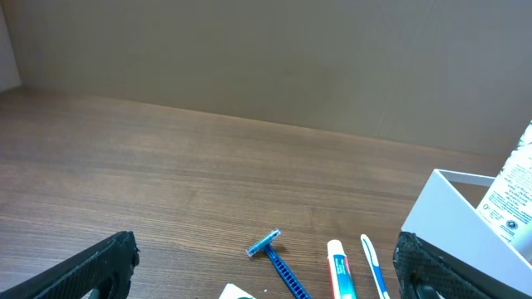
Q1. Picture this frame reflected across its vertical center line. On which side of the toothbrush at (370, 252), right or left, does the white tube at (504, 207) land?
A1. left

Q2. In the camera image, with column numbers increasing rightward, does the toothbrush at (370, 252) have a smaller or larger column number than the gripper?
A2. larger

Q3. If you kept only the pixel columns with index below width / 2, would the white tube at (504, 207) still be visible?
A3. no

